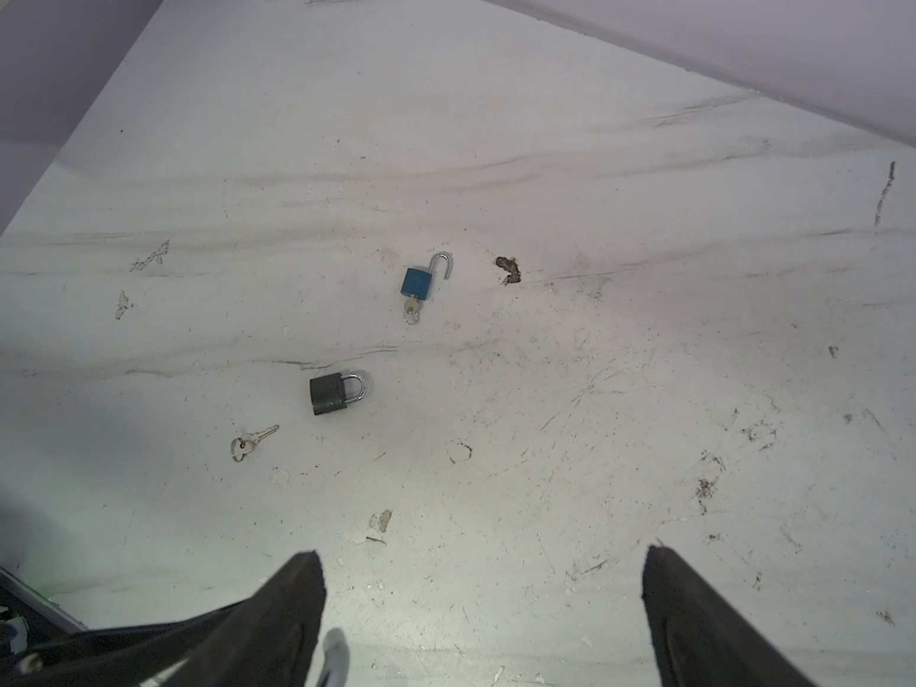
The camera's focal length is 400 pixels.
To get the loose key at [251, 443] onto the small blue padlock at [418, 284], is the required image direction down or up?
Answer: up
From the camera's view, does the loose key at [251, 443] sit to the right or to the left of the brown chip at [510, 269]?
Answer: left
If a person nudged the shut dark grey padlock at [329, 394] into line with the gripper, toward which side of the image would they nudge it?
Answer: right
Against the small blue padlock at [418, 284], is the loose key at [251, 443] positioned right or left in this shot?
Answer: left
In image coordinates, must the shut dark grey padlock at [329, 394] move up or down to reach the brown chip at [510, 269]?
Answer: up
